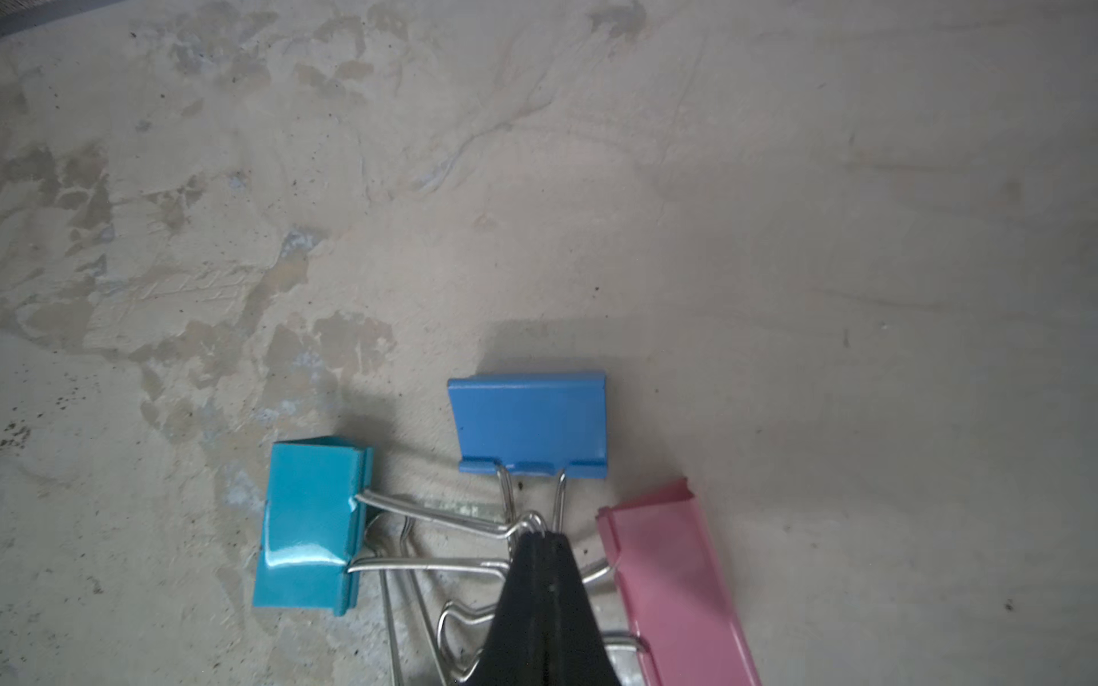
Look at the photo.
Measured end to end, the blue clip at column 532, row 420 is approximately 2.0 in.
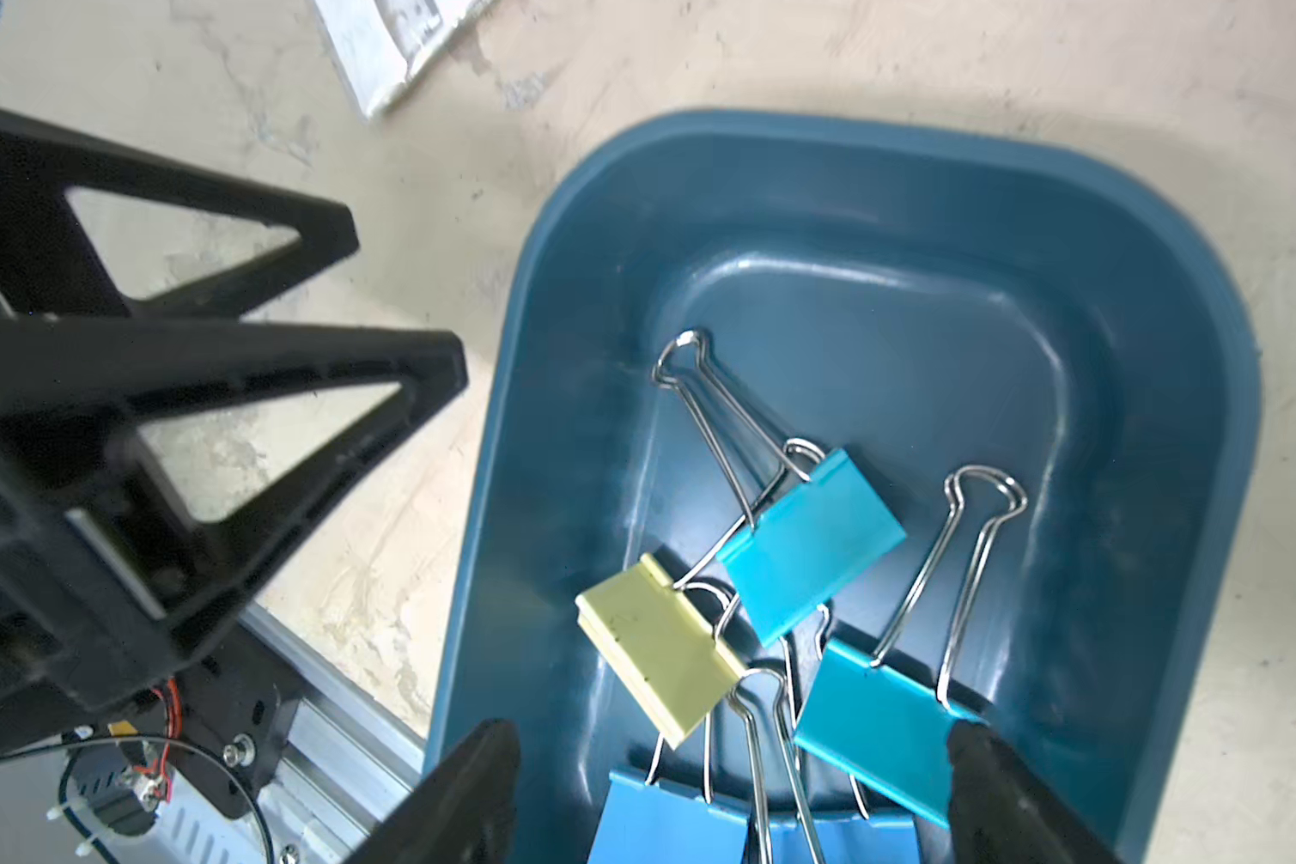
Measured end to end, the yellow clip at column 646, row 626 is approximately 2.0 in.
